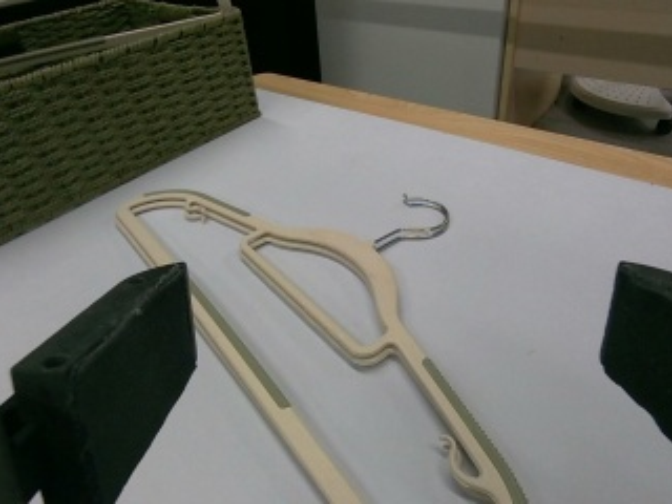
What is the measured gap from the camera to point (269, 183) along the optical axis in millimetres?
439

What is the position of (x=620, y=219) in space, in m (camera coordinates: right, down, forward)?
(0.218, -0.025, 0.339)

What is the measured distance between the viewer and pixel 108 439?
0.218 ft

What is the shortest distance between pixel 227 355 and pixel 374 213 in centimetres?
17.4

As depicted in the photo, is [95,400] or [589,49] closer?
[95,400]

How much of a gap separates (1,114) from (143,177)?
0.420 feet

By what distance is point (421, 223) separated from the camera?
14.34 inches

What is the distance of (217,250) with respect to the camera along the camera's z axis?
367mm

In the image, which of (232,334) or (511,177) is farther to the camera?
(511,177)

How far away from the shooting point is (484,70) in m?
1.45

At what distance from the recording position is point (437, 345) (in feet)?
0.89

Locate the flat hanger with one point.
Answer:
(332,284)

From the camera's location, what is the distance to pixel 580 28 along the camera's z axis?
124.3 centimetres

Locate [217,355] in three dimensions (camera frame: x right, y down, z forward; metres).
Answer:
(-0.072, 0.064, 0.283)

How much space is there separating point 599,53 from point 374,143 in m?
1.13

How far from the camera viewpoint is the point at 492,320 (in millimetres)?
280

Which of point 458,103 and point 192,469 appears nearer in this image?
point 192,469

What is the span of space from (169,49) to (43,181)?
172 mm
